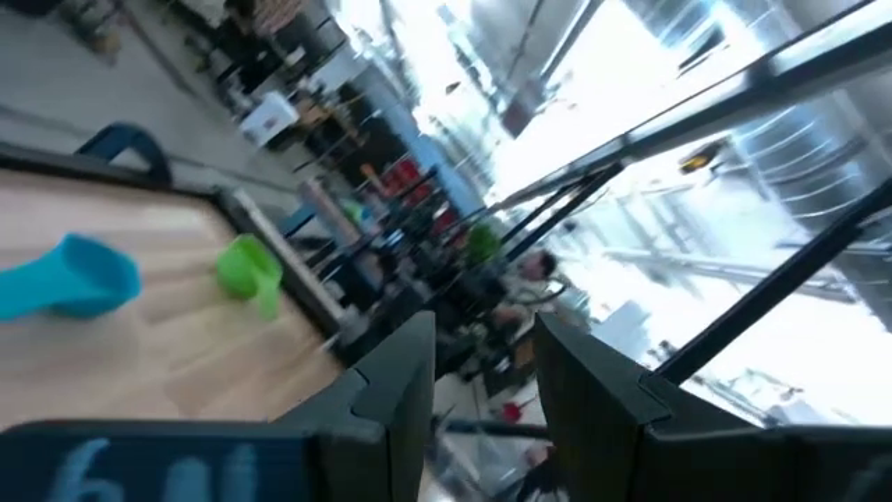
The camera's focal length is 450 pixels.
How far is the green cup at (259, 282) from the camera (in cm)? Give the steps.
True size ≈ 9.8 cm
Opposite edges: (226, 249), (278, 301)
Size in pixels = √((278 - 226)² + (301 - 249)²) = 74 px
Depth = focal length × true size / size in pixels = 450 × 9.8 / 74 = 59.6 cm
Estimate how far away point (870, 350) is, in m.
3.096
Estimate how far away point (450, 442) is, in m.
0.833
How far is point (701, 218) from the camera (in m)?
4.203
